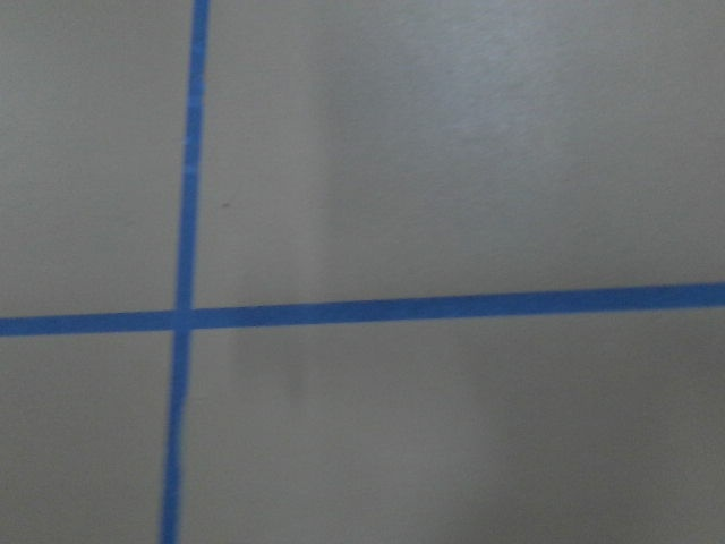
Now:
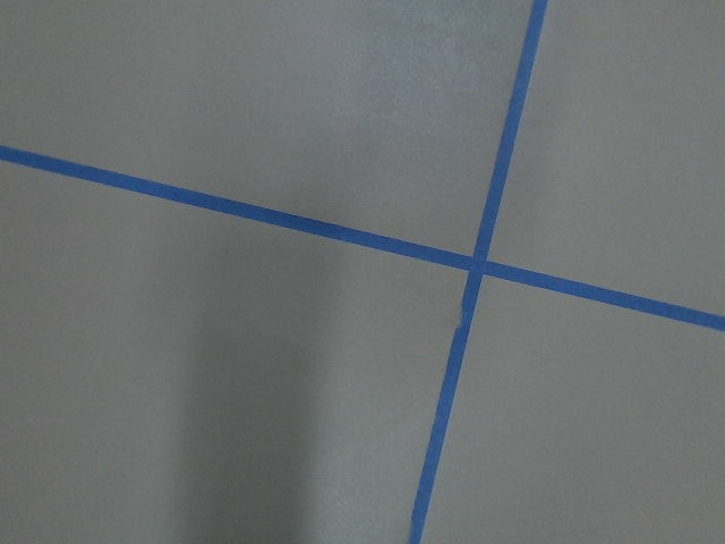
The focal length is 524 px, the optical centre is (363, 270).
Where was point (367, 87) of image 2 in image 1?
out of view
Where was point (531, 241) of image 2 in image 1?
out of view
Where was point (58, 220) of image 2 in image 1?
[406, 392]
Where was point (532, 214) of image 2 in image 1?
out of view
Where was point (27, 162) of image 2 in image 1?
[337, 318]
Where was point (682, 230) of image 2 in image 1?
out of view
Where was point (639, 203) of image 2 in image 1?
out of view
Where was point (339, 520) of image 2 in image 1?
out of view
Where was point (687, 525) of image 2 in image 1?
out of view
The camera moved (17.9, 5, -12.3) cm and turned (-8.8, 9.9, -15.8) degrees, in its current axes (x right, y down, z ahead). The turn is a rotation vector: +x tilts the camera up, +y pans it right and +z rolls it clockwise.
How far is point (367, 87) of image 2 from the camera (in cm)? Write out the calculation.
Match in image 1: out of view, so can't triangulate
Estimated depth ~ 36.7 cm
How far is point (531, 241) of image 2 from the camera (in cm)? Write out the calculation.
Match in image 1: out of view, so can't triangulate
Estimated depth ~ 36.5 cm
